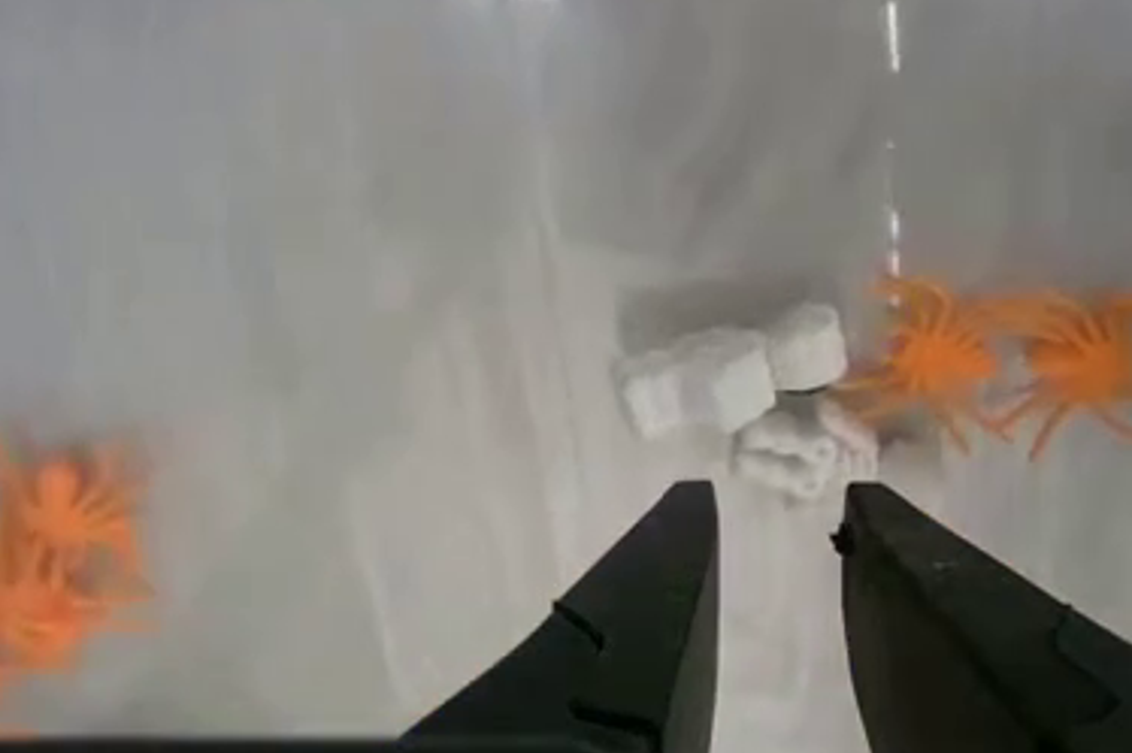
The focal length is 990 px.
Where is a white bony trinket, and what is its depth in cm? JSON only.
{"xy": [809, 343], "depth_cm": 14.6}
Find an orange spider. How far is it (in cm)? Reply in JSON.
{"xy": [1085, 343], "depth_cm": 15.9}
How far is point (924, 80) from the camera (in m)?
0.141
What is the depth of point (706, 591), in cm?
8.2
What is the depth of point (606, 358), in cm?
15.9
